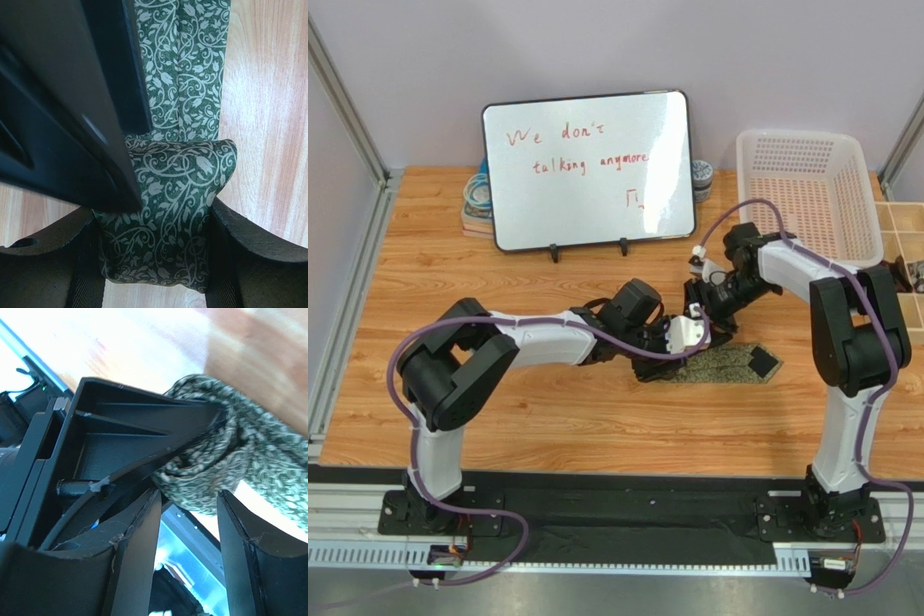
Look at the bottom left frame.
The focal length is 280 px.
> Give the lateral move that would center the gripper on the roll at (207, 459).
1 cm to the right.
